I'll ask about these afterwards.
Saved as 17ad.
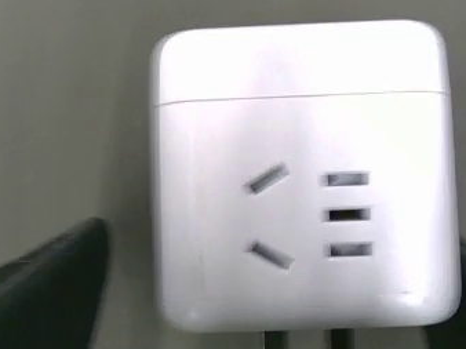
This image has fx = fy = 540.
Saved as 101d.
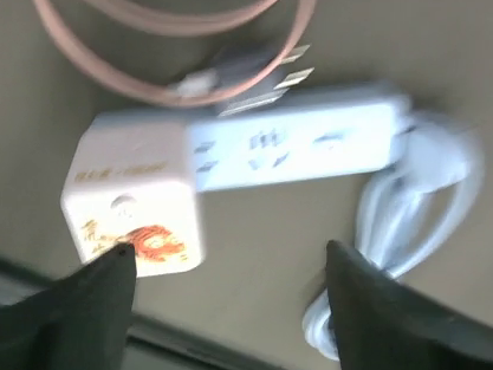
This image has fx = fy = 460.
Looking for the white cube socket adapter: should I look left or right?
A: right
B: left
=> B
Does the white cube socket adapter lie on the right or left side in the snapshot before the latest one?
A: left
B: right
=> B
